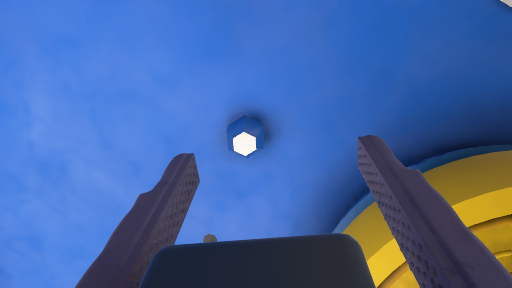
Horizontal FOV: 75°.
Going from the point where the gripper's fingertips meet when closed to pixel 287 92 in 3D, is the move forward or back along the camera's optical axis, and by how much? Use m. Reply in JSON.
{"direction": "forward", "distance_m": 0.069}

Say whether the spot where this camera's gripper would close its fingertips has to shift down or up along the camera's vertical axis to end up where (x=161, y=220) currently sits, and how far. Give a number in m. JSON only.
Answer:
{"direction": "down", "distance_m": 0.019}

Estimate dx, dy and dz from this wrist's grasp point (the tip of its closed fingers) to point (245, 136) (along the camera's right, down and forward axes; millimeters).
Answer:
(-17, -13, 61)

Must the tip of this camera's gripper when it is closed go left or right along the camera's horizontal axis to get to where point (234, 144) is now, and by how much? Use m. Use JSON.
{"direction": "left", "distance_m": 0.025}

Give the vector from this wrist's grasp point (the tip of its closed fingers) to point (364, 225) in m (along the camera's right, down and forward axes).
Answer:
(0.060, 0.045, 0.047)

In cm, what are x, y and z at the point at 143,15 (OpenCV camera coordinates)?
(-7.5, -8.5, 22.0)

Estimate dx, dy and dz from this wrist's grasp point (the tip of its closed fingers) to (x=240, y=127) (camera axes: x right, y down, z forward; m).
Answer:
(-0.021, -0.019, 0.063)

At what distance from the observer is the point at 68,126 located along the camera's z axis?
0.250 metres

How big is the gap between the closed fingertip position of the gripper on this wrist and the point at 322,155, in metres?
0.096

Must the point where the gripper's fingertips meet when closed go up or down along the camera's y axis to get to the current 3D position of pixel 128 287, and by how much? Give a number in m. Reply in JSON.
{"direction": "down", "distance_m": 0.032}

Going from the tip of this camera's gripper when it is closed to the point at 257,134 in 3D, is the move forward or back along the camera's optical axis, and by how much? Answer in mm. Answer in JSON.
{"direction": "forward", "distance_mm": 63}

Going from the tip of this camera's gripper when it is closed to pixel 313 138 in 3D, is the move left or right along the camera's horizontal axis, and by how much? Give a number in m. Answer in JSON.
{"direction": "right", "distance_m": 0.033}

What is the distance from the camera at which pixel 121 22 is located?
222 millimetres

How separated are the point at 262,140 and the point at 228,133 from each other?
2.5 centimetres

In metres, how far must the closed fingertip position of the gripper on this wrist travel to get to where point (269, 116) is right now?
0.081

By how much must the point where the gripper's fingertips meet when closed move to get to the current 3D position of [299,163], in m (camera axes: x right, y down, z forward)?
(0.024, 0.007, 0.090)

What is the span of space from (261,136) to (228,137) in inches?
0.92

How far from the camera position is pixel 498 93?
234 millimetres

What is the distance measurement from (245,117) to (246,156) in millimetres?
28

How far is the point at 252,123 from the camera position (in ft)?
0.772
